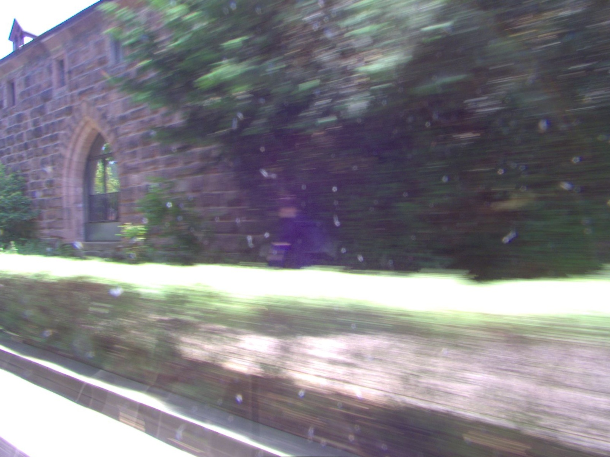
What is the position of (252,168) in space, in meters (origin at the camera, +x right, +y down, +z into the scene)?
(-1.03, -1.13, 7.39)

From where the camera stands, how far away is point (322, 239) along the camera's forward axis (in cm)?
509

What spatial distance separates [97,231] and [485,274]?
14.1 m

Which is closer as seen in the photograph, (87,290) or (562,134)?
(87,290)

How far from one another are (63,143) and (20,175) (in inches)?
155

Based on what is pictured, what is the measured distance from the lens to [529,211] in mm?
4817

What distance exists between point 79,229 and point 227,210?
334 inches

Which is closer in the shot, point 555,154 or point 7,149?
point 555,154

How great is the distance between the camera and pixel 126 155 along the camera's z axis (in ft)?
42.0

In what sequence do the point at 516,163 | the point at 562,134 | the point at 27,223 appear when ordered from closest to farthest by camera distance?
the point at 562,134
the point at 516,163
the point at 27,223

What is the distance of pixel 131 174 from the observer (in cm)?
1269

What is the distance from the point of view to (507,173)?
16.0 ft

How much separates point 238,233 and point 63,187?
30.8ft

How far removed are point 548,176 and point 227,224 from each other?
779 centimetres

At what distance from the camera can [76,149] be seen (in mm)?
14844

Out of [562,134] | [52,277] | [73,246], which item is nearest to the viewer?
[52,277]

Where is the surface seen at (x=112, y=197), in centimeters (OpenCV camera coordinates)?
(-736, -112, 1432)

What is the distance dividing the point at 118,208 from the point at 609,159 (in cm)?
1441

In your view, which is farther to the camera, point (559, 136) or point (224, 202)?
point (224, 202)

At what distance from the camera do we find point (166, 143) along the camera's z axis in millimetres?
6826

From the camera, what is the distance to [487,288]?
684 centimetres

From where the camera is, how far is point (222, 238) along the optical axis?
1056cm

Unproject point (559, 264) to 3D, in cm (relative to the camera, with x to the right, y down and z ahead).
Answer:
(309, 42, 455)
